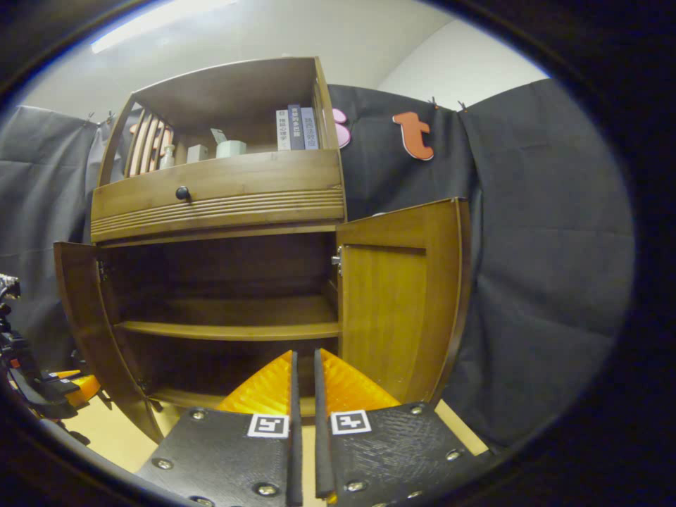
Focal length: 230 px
Question: Which one is more distant from the lens: the spot at 290,224 or the spot at 289,235?
Answer: The spot at 289,235 is further.

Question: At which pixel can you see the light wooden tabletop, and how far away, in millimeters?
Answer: I don't see any light wooden tabletop in this image.

Question: Range to the spot at 302,116? A rough figure will do.
Answer: 558 millimetres, roughly.

Question: Depth ordering question: the spot at 275,339 in front of the wooden shoe cabinet at 221,205 relative to the camera?
Answer: No

